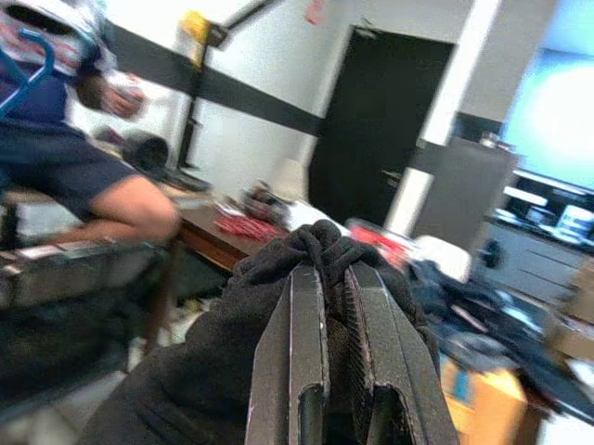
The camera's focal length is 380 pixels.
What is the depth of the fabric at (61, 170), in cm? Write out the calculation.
Physical size ≈ 17.2 cm
Opposite edges: (53, 197), (74, 133)
Size in pixels = √((74 - 53)² + (197 - 133)²) = 67 px
Distance from the camera = focal length × physical size / size in pixels = 380 × 17.2 / 67 = 97.6 cm
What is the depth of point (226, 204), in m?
1.254
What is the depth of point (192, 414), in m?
0.122
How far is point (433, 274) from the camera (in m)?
0.925
